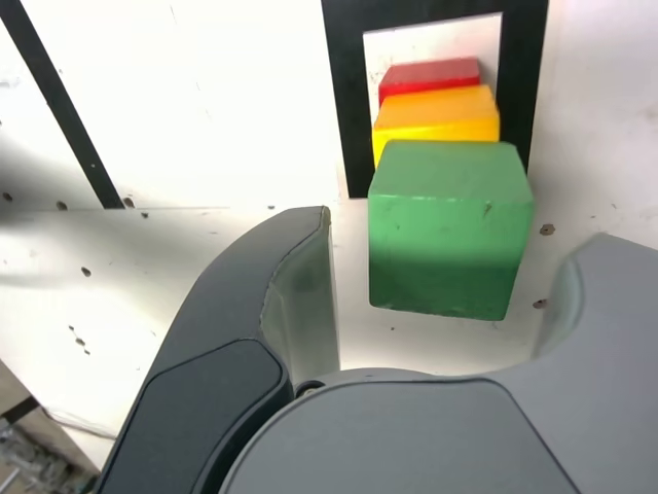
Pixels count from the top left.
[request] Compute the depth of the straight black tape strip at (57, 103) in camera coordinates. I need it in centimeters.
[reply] 25.6 cm
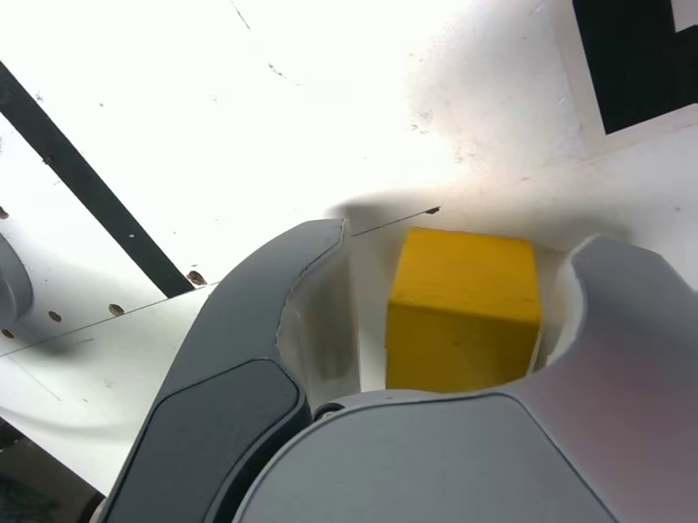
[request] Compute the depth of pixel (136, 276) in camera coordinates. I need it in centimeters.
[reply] 20.3 cm
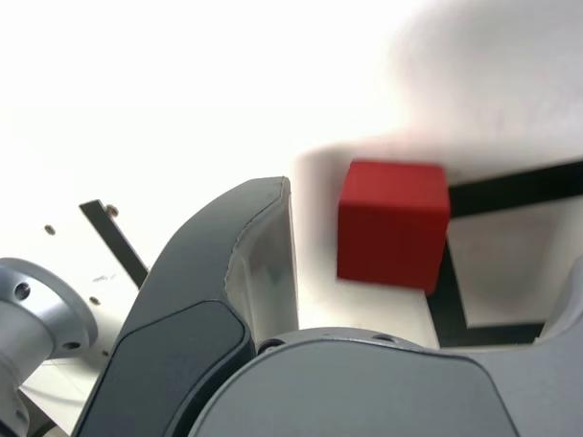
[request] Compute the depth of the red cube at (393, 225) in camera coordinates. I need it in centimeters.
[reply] 13.7 cm
